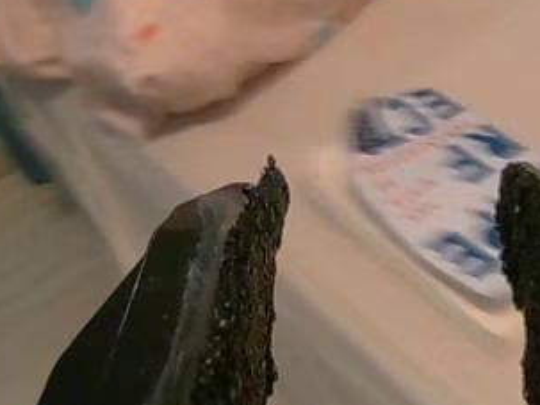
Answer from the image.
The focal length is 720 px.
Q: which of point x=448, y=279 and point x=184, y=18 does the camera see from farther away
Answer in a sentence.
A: The farther one is point x=184, y=18.
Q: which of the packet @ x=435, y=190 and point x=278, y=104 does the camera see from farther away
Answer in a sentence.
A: The farther one is point x=278, y=104.
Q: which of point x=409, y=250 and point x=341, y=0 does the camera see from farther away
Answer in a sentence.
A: The farther one is point x=341, y=0.
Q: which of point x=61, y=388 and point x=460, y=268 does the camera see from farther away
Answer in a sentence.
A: The farther one is point x=460, y=268.
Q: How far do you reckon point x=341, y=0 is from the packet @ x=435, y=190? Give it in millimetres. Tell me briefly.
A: 230mm
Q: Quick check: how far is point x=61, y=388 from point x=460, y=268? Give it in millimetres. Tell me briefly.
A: Approximately 415mm.
